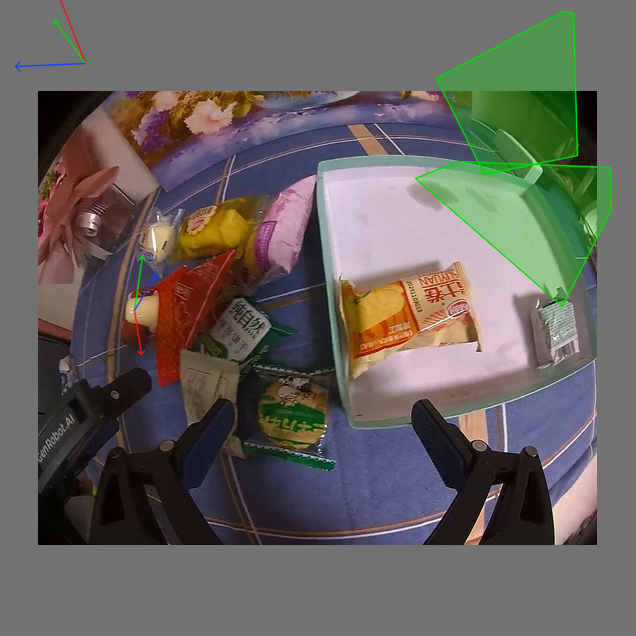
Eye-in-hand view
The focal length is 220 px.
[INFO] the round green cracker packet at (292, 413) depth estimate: 133 mm
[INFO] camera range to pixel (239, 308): 151 mm
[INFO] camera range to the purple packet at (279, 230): 136 mm
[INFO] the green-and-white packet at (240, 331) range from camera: 147 mm
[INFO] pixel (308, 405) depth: 133 mm
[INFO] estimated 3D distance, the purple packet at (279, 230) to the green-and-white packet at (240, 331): 78 mm
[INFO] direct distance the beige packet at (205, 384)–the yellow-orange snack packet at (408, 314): 143 mm
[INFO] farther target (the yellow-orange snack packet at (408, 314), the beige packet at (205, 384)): the beige packet
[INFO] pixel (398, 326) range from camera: 112 mm
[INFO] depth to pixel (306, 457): 130 mm
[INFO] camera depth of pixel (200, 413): 140 mm
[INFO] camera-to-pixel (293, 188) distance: 142 mm
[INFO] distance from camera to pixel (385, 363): 147 mm
